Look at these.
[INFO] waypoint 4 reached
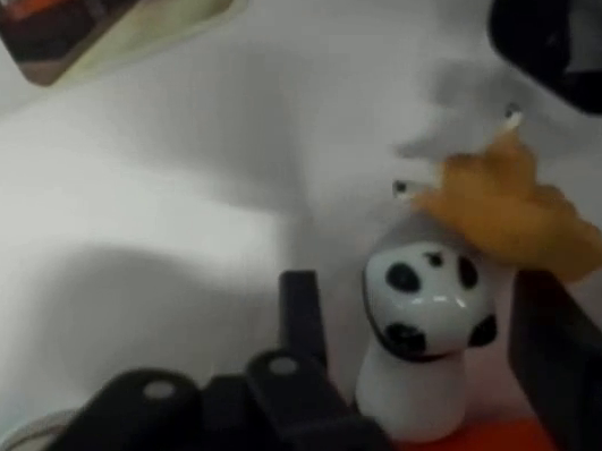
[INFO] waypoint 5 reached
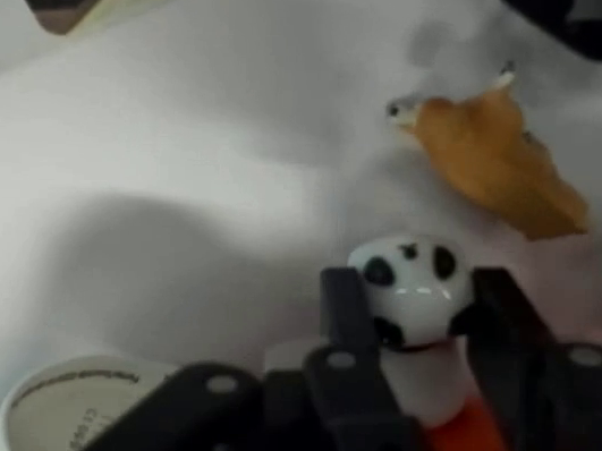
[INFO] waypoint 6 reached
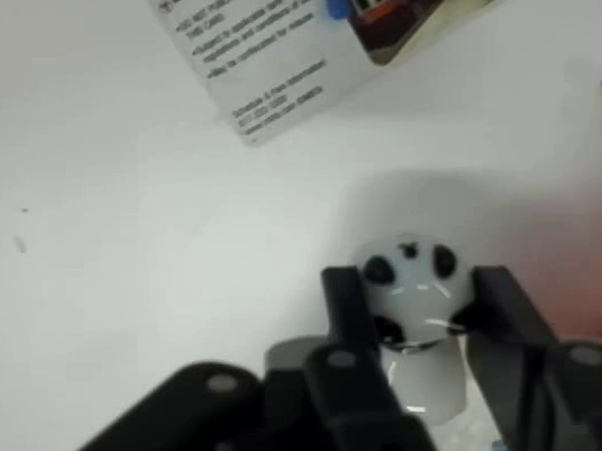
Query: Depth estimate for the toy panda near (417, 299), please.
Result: 0.160 m
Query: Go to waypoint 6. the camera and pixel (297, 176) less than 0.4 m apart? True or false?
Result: true
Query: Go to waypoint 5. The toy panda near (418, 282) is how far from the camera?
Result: 0.159 m
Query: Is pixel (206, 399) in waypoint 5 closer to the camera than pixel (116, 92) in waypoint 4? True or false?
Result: true
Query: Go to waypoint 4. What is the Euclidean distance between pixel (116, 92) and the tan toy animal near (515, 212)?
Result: 0.077 m
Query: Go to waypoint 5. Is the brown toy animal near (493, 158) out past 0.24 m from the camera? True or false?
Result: false
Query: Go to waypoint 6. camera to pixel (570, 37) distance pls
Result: 0.235 m
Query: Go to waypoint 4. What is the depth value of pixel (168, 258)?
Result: 0.172 m
